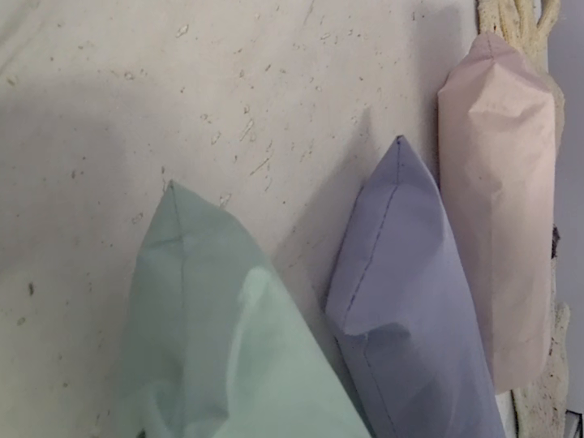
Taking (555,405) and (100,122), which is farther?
(555,405)

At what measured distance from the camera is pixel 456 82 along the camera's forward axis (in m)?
0.287

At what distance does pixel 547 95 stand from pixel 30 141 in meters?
0.242

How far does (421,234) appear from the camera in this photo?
0.733 feet

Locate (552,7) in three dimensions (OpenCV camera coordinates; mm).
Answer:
(178, -142, 421)

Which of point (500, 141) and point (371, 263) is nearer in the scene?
point (371, 263)

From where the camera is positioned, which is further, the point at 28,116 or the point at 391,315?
the point at 391,315

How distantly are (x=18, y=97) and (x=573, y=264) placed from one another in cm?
61.6

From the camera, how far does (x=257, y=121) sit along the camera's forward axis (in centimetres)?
18.1

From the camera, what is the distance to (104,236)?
0.133 meters

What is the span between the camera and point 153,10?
0.450 feet

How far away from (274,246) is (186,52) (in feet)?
0.245

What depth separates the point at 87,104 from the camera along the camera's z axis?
0.123 meters

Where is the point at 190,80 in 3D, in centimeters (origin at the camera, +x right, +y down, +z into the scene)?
(-3.0, -3.7, 15.2)

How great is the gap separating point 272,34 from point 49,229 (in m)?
0.100

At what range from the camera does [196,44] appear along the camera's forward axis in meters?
0.153

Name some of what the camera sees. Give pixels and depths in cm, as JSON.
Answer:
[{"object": "lilac sleeve", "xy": [410, 331], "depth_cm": 20.9}]

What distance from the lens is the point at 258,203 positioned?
186 mm
